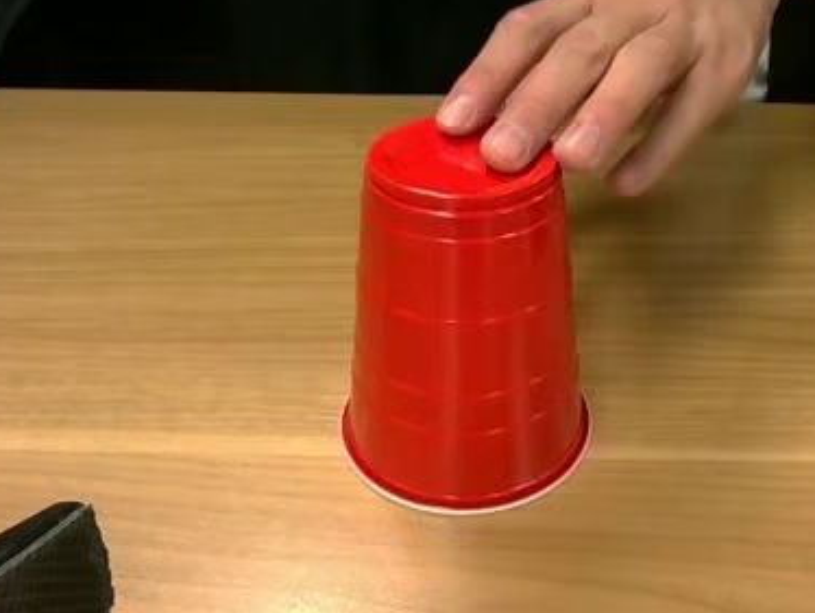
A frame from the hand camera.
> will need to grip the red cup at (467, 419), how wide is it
7.1 centimetres.
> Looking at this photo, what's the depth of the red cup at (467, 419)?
27.6 centimetres.
